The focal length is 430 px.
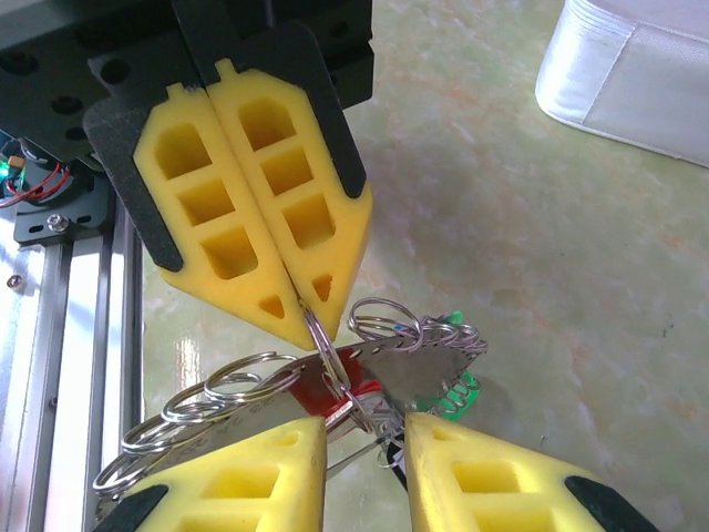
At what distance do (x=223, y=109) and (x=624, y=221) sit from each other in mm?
320

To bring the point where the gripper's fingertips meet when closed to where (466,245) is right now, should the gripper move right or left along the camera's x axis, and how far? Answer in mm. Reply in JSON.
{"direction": "right", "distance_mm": 77}

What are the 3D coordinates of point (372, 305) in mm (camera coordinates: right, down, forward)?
(10, 26, 291)

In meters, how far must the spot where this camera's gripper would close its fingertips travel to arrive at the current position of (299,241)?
0.048

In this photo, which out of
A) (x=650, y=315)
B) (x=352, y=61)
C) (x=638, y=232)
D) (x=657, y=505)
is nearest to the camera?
(x=352, y=61)

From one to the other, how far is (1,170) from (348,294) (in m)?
0.387

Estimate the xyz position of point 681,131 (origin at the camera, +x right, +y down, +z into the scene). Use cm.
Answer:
(24.4, -10.2, 32.1)

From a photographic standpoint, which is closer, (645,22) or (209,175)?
(209,175)

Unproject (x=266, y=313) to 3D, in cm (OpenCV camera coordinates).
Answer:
(-2.1, 1.1, 9.9)

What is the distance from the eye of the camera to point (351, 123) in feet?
1.230

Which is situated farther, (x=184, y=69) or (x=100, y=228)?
(x=100, y=228)

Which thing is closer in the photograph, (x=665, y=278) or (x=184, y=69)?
(x=184, y=69)

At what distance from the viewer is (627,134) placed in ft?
1.128

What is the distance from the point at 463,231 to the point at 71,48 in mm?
266

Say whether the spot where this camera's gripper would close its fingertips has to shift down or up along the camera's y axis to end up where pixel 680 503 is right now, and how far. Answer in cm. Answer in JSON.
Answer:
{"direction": "down", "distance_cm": 9.0}

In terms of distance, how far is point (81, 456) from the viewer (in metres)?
0.251

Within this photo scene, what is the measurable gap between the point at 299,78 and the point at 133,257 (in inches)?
10.77

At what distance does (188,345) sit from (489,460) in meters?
0.248

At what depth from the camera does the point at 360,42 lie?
0.134 metres

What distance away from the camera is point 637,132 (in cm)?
33.8

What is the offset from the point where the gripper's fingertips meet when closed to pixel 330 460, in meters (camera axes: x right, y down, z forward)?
(-0.017, 0.074, 0.152)

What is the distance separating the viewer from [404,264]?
0.305 meters

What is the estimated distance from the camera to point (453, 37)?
1.414 feet

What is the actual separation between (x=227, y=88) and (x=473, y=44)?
0.405m

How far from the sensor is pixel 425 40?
42.9cm

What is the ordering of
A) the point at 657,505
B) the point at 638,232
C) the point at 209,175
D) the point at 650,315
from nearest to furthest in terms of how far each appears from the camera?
the point at 209,175 → the point at 657,505 → the point at 650,315 → the point at 638,232

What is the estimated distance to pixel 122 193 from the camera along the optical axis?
0.092m
